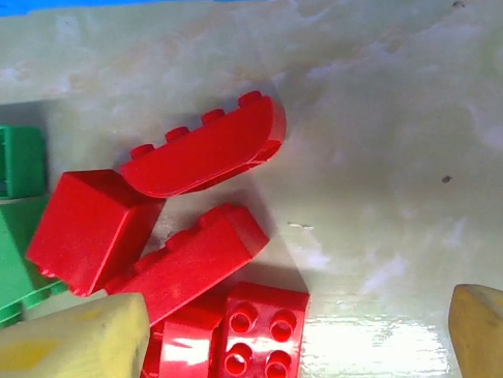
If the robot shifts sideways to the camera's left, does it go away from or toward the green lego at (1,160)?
toward
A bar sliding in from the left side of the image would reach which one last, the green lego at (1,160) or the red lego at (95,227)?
the red lego
